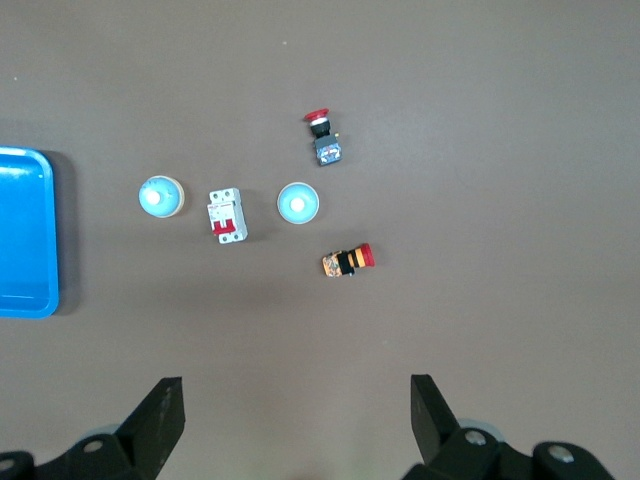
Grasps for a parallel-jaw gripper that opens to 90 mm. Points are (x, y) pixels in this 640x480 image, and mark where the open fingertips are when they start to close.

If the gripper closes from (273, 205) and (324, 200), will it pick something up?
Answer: Yes

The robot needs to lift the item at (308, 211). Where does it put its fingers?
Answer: [[277, 186], [319, 219]]

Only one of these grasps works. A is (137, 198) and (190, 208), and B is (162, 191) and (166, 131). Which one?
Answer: A

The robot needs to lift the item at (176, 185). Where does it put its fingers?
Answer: [[159, 169], [170, 222]]

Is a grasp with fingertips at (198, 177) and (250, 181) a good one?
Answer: No

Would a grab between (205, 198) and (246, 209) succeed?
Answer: Yes

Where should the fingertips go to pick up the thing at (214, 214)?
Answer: [[203, 214], [249, 209]]

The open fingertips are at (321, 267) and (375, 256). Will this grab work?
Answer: Yes

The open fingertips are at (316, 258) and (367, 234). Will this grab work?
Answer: No

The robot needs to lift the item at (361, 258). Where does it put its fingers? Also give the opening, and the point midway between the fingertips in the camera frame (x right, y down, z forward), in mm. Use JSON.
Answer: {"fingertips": [[342, 243], [353, 276]], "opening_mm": 57, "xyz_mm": [40, 29, 615]}

